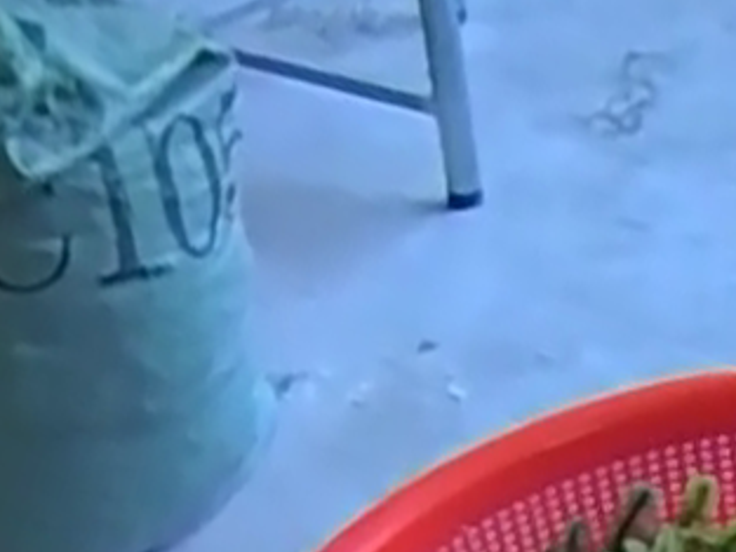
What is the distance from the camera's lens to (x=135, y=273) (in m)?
1.451

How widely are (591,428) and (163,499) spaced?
889mm

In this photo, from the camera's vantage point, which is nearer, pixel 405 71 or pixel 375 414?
pixel 375 414

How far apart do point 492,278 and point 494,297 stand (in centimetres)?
4.7

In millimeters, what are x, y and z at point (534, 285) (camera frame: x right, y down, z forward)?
(183, 10, 1878)

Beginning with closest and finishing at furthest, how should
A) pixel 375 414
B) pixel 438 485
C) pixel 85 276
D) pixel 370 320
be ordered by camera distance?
1. pixel 438 485
2. pixel 85 276
3. pixel 375 414
4. pixel 370 320

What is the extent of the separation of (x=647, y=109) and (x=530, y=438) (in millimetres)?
1644

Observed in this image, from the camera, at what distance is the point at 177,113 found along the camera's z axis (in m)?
1.432

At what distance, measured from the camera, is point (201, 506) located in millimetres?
1567

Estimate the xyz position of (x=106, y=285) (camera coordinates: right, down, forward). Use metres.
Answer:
(-0.210, 0.008, 1.445)

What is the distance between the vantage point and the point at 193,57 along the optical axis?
144.0 cm

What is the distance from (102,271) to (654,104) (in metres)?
1.084

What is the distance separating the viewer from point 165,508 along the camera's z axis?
5.048 feet

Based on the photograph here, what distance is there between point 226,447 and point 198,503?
56 millimetres

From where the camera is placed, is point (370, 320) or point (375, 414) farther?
point (370, 320)

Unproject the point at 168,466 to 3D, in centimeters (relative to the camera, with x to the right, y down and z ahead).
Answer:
(-17.1, 16.6, 152.2)

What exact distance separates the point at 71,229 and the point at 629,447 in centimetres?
81.7

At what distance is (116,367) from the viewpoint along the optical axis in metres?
1.472

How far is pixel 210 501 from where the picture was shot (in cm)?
157.7

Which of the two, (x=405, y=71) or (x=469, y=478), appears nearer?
(x=469, y=478)

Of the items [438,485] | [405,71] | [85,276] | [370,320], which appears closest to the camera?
[438,485]

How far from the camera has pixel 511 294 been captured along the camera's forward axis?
6.149ft

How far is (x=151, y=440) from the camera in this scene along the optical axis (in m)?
1.508
